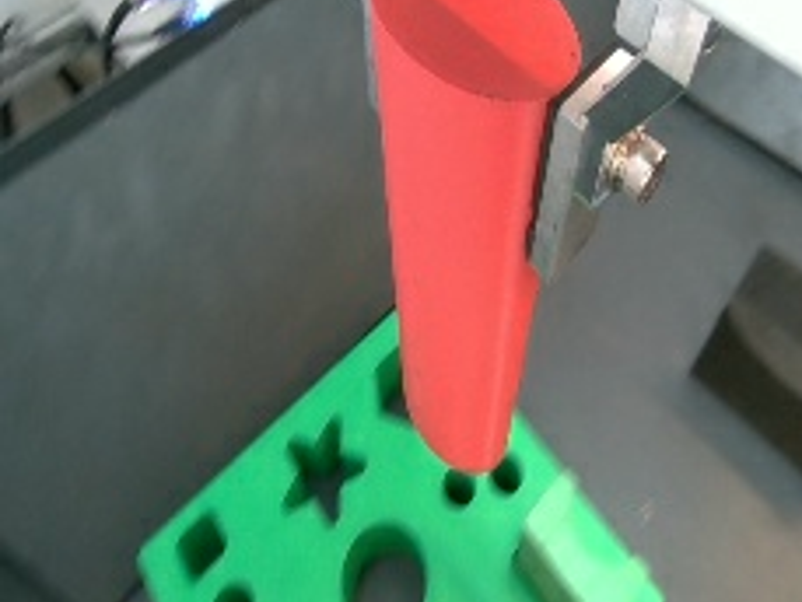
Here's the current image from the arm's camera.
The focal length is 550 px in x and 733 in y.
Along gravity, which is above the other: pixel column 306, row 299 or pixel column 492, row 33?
pixel column 492, row 33
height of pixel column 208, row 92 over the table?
148 mm
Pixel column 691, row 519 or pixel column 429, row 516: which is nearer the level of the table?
pixel column 691, row 519
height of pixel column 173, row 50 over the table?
163 mm
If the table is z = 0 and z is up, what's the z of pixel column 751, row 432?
0 mm
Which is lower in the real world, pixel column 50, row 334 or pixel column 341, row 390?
pixel column 341, row 390
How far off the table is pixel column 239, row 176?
111 mm
